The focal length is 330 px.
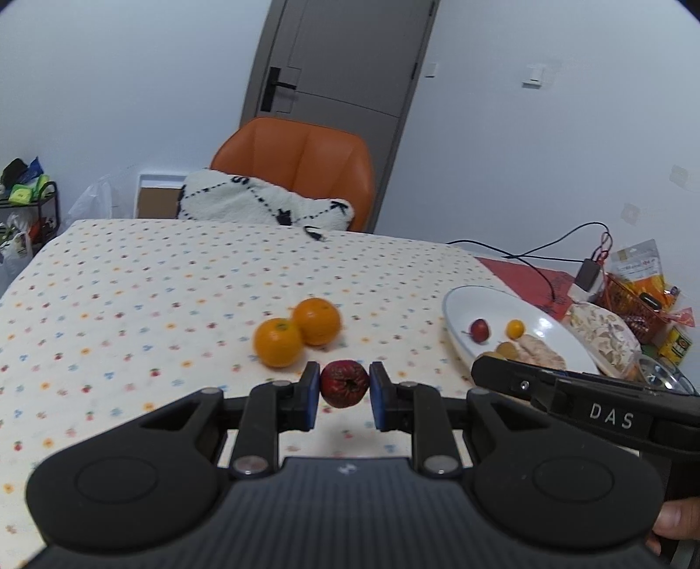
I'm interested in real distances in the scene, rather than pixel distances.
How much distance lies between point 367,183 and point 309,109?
36.73 inches

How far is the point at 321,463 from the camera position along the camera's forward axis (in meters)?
0.060

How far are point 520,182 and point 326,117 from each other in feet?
3.457

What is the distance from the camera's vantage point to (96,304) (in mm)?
244

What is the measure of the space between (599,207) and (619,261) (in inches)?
8.06

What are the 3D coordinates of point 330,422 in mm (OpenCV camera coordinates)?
(-11, 92, 217)

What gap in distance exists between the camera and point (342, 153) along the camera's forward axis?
895mm

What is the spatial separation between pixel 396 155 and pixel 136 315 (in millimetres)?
1806

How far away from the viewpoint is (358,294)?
0.385 m

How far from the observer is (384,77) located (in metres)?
1.507

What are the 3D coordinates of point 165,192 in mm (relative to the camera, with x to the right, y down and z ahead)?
(-883, -488, 1360)

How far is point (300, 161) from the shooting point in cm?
92.5

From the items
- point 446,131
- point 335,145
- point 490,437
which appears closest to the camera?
point 490,437

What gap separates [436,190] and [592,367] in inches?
51.85

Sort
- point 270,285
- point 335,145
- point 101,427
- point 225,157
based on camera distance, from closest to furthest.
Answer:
point 101,427 < point 270,285 < point 225,157 < point 335,145

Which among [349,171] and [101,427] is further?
[349,171]

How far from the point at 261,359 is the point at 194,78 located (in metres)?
1.598

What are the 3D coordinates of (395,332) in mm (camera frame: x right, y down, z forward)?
(51, 41, 334)

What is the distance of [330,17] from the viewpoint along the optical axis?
122.4 cm

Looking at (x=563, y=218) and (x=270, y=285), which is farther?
(x=563, y=218)

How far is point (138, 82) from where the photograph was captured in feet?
3.585

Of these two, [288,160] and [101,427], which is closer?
[101,427]

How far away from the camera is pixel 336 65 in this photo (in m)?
1.396
